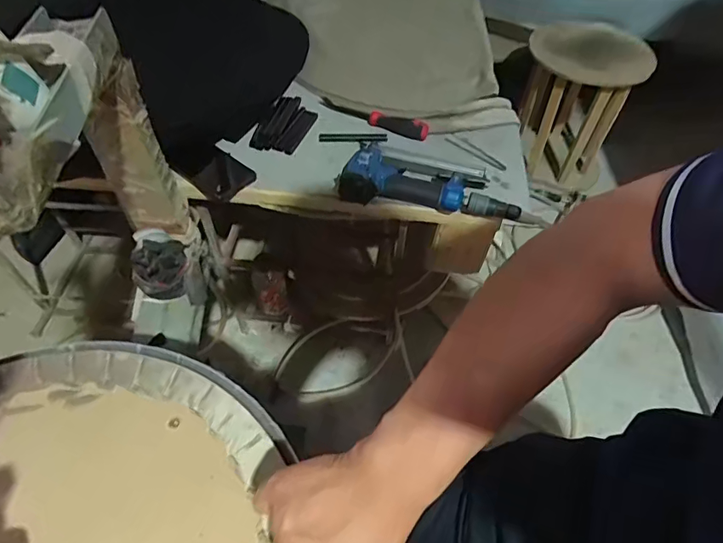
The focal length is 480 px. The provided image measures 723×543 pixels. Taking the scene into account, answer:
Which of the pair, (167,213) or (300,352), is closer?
(167,213)

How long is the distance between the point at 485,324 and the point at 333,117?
574 mm

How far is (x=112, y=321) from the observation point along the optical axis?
1.086m

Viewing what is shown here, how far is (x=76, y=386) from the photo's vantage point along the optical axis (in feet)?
1.546

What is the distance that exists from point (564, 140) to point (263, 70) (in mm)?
957

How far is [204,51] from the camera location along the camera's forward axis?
1.222 m

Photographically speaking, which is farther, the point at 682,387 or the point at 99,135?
the point at 682,387

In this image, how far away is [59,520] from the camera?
409 mm

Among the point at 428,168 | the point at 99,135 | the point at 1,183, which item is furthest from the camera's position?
the point at 428,168

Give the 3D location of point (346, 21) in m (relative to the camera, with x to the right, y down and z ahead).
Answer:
(-0.034, -0.562, 1.091)

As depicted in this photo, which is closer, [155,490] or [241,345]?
[155,490]

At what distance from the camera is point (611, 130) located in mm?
1153

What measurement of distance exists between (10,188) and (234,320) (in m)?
0.825

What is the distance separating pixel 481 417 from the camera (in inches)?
13.12

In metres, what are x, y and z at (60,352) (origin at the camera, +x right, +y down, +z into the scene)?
(-0.307, 0.083, 0.495)

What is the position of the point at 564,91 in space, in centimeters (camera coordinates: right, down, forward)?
(50.2, -44.5, 119.8)

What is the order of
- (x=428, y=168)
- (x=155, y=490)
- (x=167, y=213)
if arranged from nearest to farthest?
(x=155, y=490) < (x=167, y=213) < (x=428, y=168)

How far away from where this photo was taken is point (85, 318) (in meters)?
1.143

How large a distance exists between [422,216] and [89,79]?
443mm

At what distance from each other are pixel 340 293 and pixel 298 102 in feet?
1.330

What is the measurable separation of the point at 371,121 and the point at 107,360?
1.838 feet

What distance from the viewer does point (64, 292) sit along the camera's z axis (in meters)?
1.242

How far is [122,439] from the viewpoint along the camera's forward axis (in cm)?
45.0
